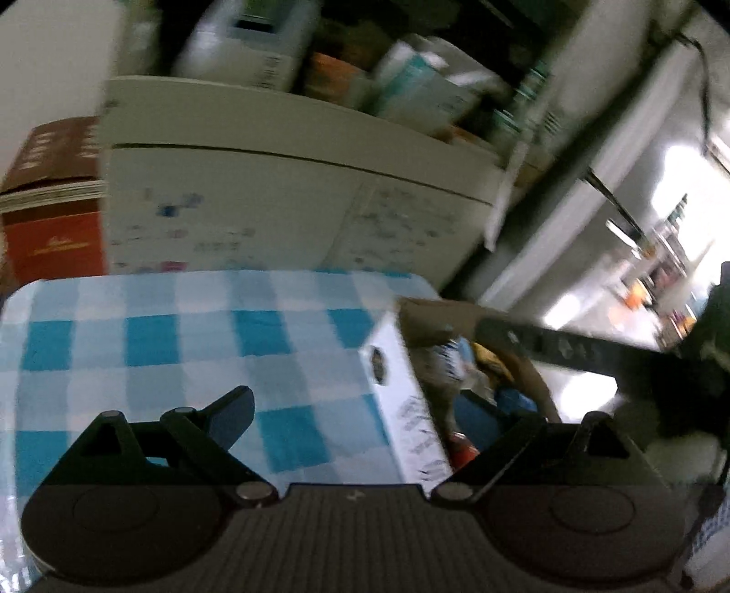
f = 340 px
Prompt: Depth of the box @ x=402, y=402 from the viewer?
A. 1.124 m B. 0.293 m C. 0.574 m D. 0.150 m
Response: B

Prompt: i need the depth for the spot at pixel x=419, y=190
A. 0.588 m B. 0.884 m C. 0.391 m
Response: C

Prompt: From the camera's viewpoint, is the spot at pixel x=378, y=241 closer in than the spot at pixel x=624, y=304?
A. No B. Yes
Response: B

